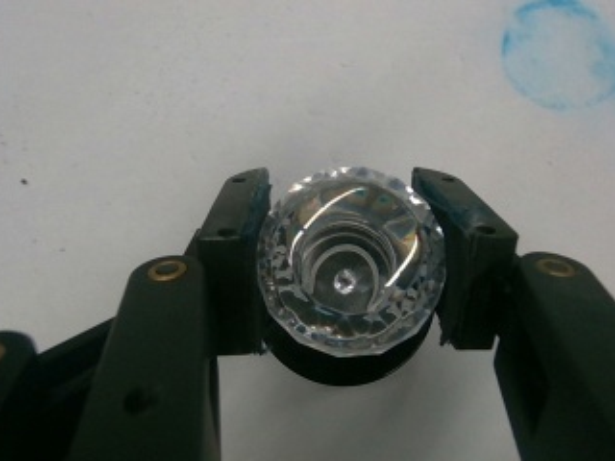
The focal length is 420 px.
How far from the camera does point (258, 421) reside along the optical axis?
13.1 centimetres

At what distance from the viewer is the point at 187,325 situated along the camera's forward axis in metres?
0.064

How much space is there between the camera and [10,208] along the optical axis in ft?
0.510

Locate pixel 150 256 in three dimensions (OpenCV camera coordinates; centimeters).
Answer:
(-5.5, 0.9, 14.7)

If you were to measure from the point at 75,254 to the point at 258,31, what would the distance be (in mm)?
110

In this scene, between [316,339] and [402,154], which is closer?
[316,339]

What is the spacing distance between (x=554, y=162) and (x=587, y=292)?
3.65 inches

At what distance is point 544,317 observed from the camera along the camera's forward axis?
6.5 cm

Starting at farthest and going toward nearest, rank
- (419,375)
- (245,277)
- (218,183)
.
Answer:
(218,183)
(419,375)
(245,277)

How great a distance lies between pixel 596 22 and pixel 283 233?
0.156m

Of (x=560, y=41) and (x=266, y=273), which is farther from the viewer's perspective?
(x=560, y=41)

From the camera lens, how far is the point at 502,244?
3.17 inches

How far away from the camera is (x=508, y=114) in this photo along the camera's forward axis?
150 mm

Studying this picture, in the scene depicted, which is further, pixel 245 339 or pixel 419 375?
pixel 419 375

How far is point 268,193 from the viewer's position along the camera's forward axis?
0.108m

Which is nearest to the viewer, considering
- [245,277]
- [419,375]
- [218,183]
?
[245,277]

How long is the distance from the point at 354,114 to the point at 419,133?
0.082 feet

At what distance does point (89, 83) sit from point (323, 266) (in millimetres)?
133

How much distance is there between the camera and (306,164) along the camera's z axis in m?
0.151

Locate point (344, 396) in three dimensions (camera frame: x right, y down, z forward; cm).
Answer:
(1.2, 5.3, 13.1)

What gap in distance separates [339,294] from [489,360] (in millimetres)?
69

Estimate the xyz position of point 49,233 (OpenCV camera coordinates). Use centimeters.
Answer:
(-9.3, 0.1, 15.2)

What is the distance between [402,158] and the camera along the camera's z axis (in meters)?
0.149
